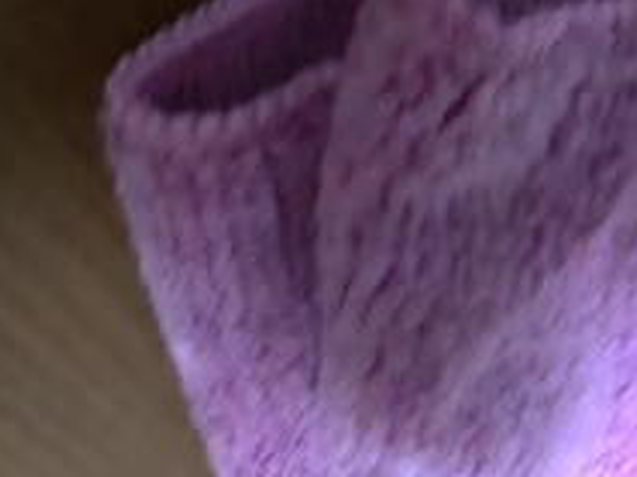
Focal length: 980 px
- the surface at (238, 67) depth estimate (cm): 9.7
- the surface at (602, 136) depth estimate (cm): 9.6
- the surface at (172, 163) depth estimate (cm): 9.4
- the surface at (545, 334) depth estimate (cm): 11.3
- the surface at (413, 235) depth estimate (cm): 9.3
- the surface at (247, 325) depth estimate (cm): 10.5
